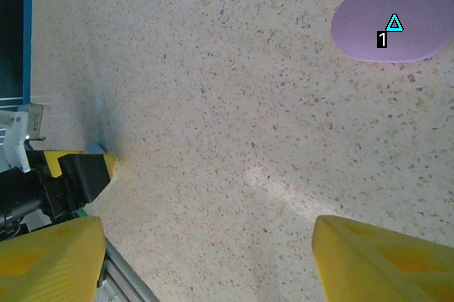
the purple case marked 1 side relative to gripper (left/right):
right
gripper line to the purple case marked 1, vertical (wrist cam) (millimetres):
up: 46
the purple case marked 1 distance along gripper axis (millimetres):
98
